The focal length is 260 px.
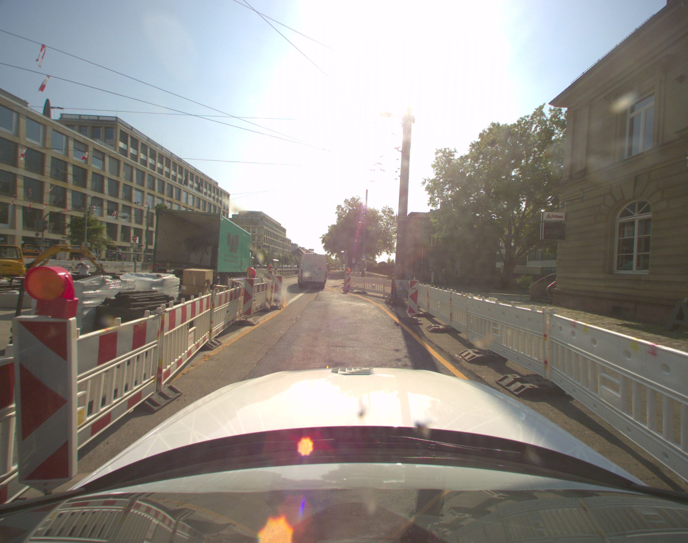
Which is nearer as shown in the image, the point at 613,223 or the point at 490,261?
the point at 613,223

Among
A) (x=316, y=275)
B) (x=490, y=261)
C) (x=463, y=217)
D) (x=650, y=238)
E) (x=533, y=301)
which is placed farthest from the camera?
(x=490, y=261)

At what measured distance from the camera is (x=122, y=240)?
4695 centimetres

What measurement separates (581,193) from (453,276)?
3028 centimetres

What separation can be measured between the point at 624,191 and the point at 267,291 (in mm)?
13989

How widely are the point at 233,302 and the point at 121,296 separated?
2846 millimetres

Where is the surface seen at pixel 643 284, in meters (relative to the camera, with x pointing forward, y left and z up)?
(9.01, -10.32, -0.50)

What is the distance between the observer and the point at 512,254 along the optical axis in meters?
33.9

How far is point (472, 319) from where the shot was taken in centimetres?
549

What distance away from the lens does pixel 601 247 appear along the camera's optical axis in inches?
418

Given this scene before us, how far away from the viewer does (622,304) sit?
9620 millimetres

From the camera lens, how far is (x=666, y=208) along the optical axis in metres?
8.43

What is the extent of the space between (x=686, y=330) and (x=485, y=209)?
25.3 m

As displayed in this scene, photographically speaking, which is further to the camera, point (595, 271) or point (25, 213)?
point (25, 213)

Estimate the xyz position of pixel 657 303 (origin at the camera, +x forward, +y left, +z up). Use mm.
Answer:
(8543, -10244, -1106)

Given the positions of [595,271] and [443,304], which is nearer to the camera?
[443,304]

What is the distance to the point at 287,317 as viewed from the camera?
28.1ft

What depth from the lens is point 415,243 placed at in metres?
39.9

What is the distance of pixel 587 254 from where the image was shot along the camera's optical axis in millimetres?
11190

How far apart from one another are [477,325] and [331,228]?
63.5 meters

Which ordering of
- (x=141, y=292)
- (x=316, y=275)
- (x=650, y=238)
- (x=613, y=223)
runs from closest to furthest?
(x=141, y=292), (x=650, y=238), (x=613, y=223), (x=316, y=275)

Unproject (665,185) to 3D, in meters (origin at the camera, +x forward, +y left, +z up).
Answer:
(8.49, -10.44, 2.76)

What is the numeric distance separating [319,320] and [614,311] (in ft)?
37.2
